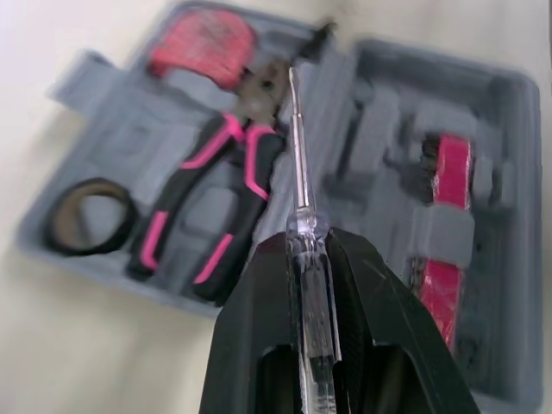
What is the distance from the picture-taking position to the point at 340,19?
9.93 inches

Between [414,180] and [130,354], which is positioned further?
[414,180]

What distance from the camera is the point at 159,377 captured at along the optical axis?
0.480 feet

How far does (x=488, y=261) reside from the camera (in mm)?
166

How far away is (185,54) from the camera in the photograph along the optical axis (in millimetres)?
209

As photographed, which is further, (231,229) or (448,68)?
(448,68)

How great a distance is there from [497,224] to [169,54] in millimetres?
211

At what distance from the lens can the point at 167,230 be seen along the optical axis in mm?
162

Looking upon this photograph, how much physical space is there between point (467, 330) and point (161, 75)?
217mm

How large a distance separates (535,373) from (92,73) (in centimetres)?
26.9

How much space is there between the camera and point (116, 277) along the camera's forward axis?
156 millimetres

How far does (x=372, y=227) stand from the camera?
6.83 inches

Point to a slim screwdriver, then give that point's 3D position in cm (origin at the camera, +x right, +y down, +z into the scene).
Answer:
[298, 163], at (0.6, -1.4, 11.2)

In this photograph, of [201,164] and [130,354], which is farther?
[201,164]

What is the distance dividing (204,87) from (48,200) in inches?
4.18

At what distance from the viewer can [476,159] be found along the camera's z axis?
0.186 meters

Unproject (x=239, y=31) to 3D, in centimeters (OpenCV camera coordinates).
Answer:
(-2.6, -11.4, 22.1)

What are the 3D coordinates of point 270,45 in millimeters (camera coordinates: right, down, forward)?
(-6, -108, 229)
